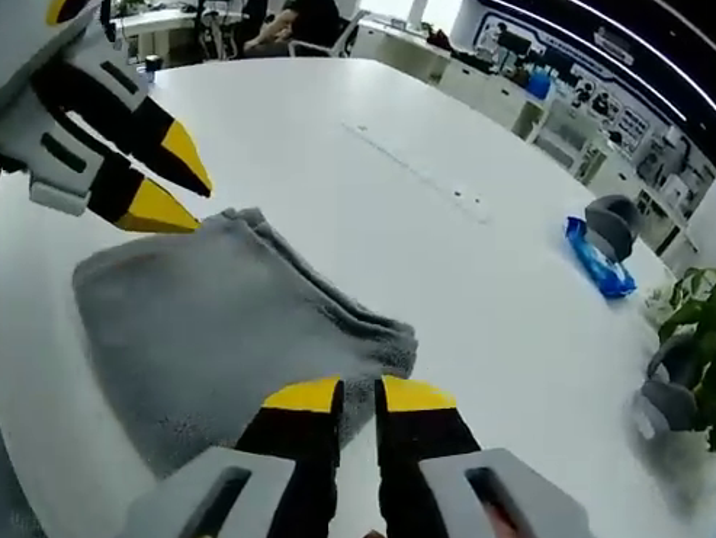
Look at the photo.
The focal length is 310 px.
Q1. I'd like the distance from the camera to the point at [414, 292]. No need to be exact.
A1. 28 centimetres.

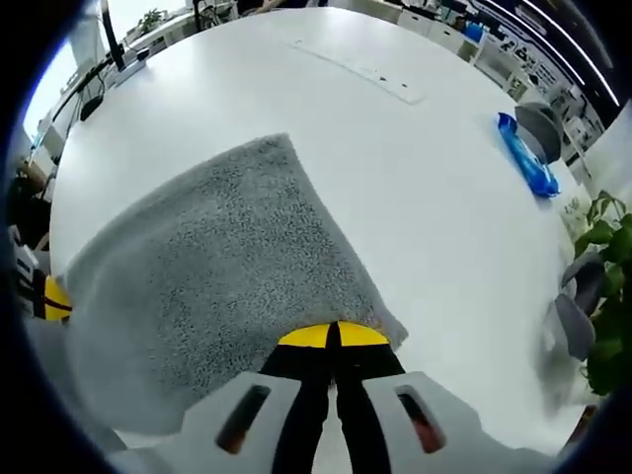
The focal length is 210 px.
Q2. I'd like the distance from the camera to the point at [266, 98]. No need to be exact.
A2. 19 centimetres.

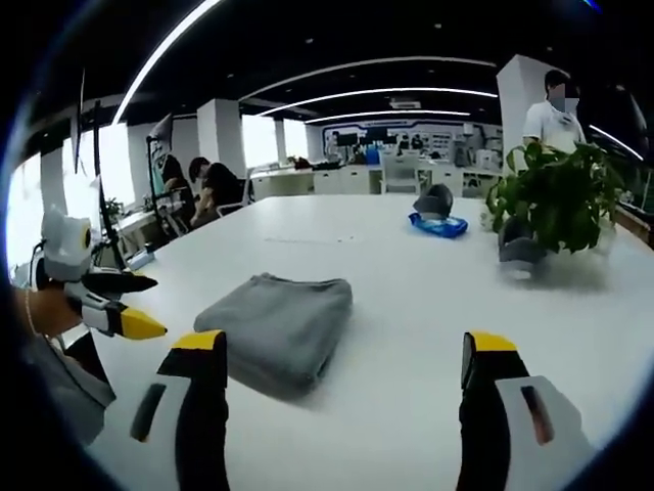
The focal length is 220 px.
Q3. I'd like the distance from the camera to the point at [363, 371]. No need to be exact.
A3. 21 centimetres.

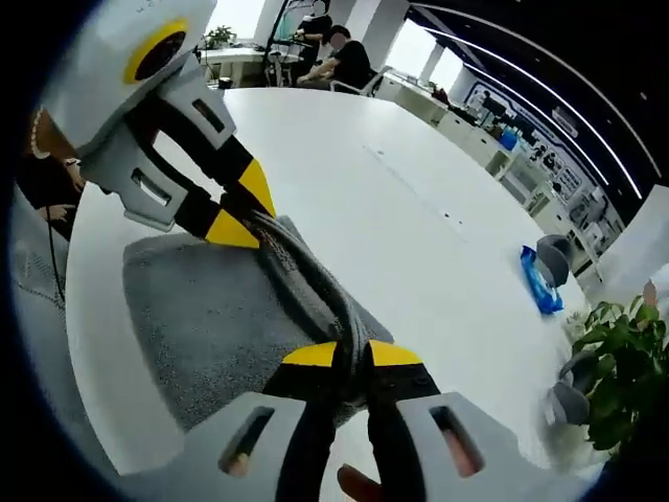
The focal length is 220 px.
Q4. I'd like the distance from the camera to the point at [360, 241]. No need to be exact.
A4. 26 centimetres.

